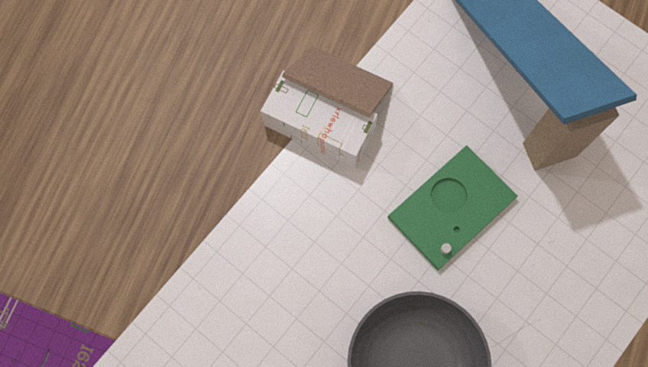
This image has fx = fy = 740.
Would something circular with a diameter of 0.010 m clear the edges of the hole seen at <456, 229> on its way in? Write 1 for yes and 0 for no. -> 0
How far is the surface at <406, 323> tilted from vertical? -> 60 deg
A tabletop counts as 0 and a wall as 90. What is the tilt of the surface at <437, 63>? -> 0 deg
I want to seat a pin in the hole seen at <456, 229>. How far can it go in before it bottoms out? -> 0.004 m
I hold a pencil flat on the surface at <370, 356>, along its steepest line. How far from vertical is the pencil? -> 55 deg
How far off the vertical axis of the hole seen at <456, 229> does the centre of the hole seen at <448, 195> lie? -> 0.034 m
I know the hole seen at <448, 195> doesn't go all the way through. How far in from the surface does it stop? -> 0.005 m
